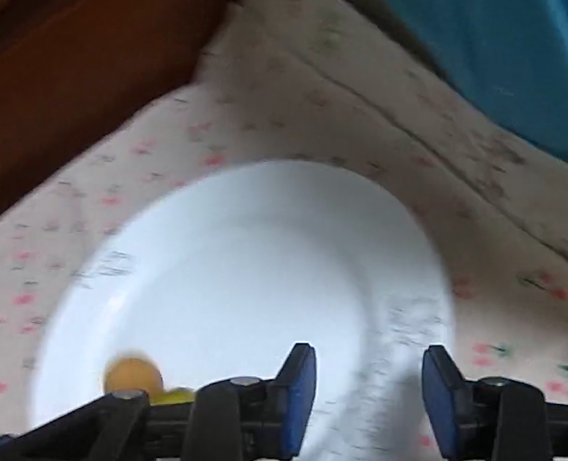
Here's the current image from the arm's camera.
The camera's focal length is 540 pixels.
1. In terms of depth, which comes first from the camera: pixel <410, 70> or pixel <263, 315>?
Pixel <410, 70> is in front.
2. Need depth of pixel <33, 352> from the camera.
Around 11.3 inches.
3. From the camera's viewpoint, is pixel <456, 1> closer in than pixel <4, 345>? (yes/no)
Yes
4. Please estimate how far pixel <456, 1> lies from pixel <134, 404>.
Somewhere around 4.9 inches.
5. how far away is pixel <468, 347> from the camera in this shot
About 7.4 inches from the camera.
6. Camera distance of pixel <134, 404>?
It's roughly 3.6 inches from the lens.
